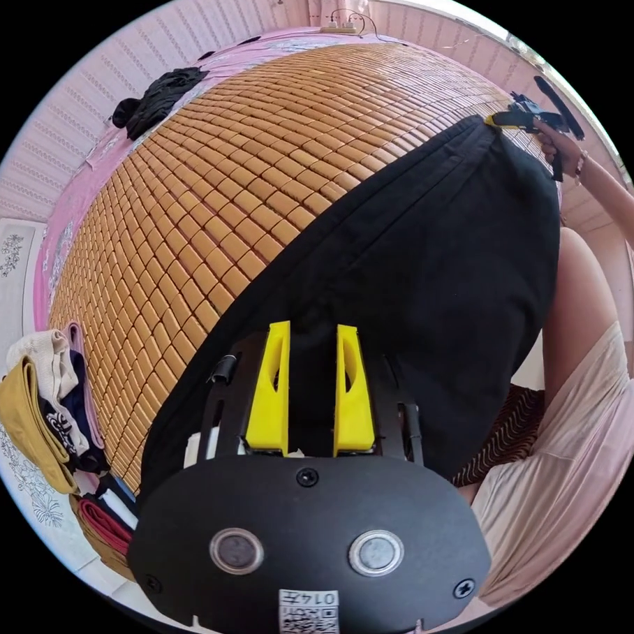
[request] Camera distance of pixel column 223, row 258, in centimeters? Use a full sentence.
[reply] Pixel column 223, row 258 appears at a camera distance of 19.1 centimeters.
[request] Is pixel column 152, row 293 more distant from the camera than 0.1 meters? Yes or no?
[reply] Yes
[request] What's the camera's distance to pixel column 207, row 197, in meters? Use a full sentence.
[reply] Pixel column 207, row 197 appears at a camera distance of 0.203 meters.
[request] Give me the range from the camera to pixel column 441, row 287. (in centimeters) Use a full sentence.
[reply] From the viewpoint of this photo, pixel column 441, row 287 is 16.0 centimeters away.
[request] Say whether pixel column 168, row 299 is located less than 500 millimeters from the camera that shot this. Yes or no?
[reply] Yes
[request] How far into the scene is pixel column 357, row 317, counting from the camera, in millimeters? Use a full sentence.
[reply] The range from the camera to pixel column 357, row 317 is 169 millimeters.
